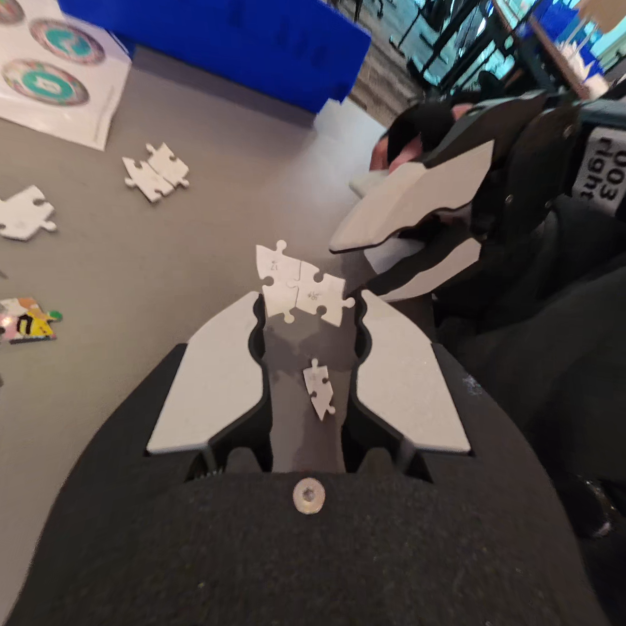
Range to point (104, 277) (inches)?
6.7
Say how far point (193, 476) is from point (354, 154). Report lengths in inches.
16.6
Give the depth of point (372, 206) relative to the camera. Report lengths in inches.
4.9
What's the depth to point (339, 361) (inches)?
9.4
please estimate depth for point (354, 154)
Report lengths in inches.
14.8
Okay, point (7, 149) versus point (193, 476): which one's closer to the camera?
point (193, 476)
Report the point-to-point distance between point (110, 59) and point (7, 149). Report lengths in inches.
5.2
